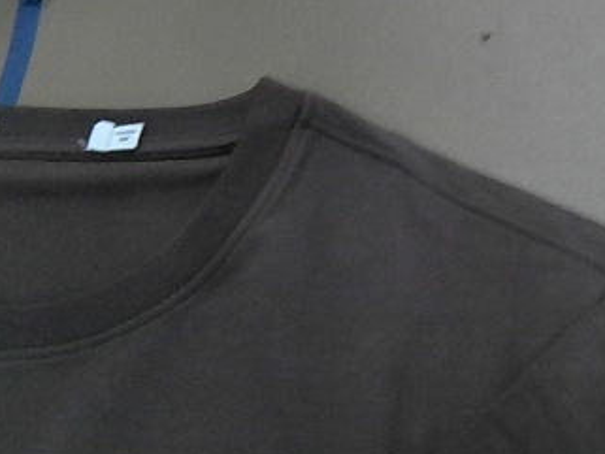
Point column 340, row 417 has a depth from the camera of 27.7 centimeters.
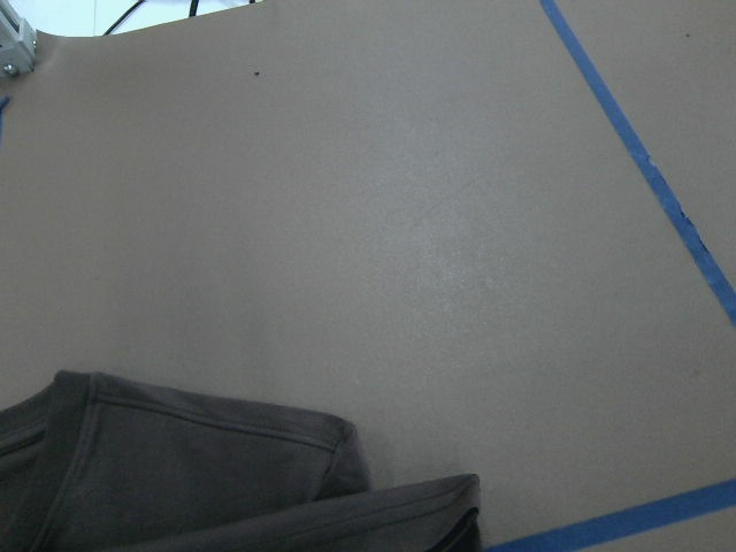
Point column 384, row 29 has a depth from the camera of 38.6 centimeters.
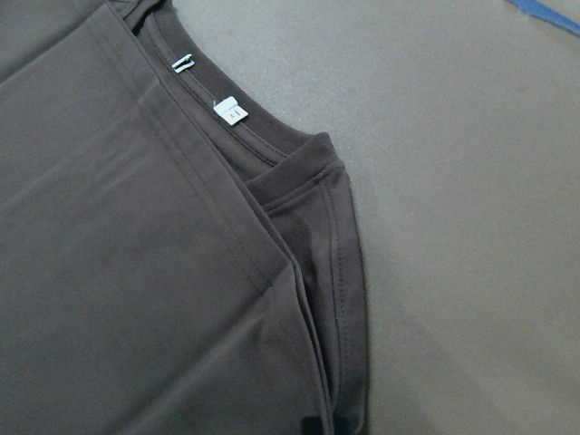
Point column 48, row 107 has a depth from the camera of 28.0 centimeters.
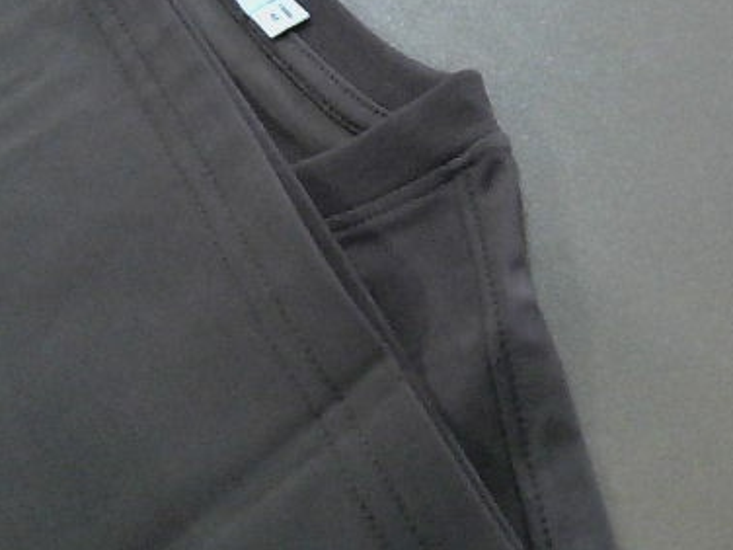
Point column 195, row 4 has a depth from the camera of 24.1 centimeters.
